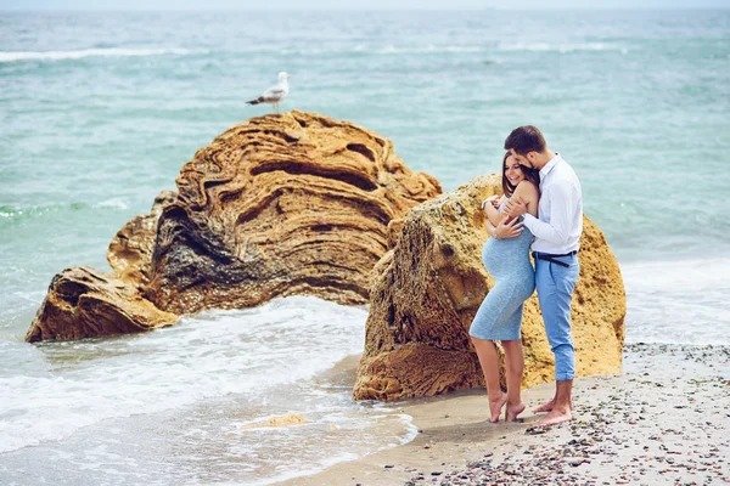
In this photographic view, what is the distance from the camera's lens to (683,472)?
4578 millimetres

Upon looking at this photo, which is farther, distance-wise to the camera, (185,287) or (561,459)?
(185,287)

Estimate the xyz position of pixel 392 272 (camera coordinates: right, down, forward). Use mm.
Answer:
(205, 223, 7043)

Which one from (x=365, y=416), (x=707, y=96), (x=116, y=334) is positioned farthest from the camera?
(x=707, y=96)

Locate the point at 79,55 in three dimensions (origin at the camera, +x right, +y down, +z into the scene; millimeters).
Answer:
(-14636, -9643, 48344)

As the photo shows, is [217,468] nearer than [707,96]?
Yes

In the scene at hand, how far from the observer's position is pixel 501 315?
18.5ft

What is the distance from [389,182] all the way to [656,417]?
597cm

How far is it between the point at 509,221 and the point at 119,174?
15.4m

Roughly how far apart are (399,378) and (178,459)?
1820 mm

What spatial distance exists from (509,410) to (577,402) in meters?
0.47

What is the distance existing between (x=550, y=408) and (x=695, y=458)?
3.68ft

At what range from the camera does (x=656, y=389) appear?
20.0 feet

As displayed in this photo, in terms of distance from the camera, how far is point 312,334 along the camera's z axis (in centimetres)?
922

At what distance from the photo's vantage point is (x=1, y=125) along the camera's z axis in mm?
24656

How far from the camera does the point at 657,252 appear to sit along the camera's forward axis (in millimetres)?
13867

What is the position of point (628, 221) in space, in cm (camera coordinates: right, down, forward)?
(443, -36, 1585)

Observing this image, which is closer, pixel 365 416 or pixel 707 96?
pixel 365 416

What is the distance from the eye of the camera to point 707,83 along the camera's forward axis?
36.1 meters

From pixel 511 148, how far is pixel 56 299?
5.60 metres

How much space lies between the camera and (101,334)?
9391mm

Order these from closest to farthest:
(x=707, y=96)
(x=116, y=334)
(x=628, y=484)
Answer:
1. (x=628, y=484)
2. (x=116, y=334)
3. (x=707, y=96)

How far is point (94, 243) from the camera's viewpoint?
14.6 metres
